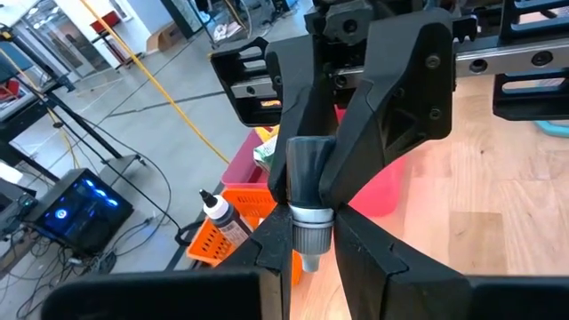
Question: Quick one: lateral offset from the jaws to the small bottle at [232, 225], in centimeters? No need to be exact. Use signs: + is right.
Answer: -8

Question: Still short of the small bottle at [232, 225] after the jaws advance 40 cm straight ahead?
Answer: no

